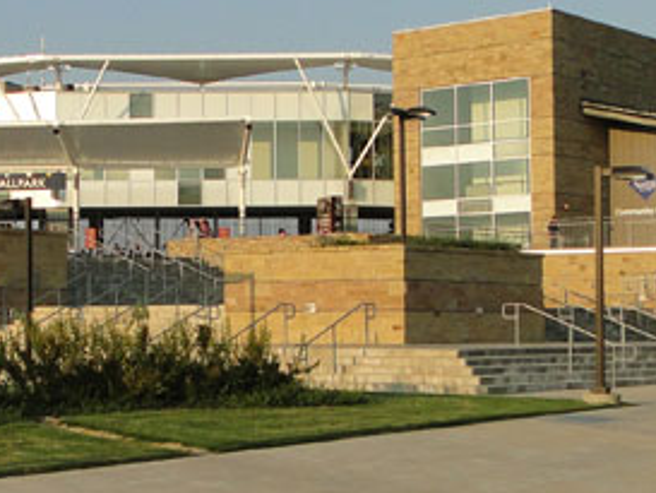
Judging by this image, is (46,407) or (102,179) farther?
(102,179)

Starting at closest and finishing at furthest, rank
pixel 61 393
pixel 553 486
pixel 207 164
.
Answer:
1. pixel 553 486
2. pixel 61 393
3. pixel 207 164

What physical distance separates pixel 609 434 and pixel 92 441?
6636 millimetres

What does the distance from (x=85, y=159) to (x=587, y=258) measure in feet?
55.9

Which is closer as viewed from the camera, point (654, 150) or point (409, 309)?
point (409, 309)

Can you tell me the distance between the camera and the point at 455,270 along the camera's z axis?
34724mm

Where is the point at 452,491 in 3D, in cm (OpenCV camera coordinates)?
(112, 221, 1319)

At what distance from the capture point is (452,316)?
114 ft

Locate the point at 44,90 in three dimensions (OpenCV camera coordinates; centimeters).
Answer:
(-1212, -669, 6121)

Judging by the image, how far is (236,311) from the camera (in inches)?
1403

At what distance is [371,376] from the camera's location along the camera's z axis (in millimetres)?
27553

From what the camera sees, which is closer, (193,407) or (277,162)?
(193,407)

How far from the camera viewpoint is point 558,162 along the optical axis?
51.4 metres

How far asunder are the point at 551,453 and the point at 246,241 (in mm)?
21731

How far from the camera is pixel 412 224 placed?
54854mm

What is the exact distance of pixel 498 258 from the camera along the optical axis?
3621 centimetres

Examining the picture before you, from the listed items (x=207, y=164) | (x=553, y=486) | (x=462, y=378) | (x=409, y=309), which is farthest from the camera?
(x=207, y=164)

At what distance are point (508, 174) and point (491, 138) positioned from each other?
4.70ft

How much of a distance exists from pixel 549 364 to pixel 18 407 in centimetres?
1264

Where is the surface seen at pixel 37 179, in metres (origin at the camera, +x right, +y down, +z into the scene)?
(-11.12, -2.58, 54.76)

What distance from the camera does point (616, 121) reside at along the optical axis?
2074 inches

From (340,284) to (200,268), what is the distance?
7141 mm

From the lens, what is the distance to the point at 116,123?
47.0m
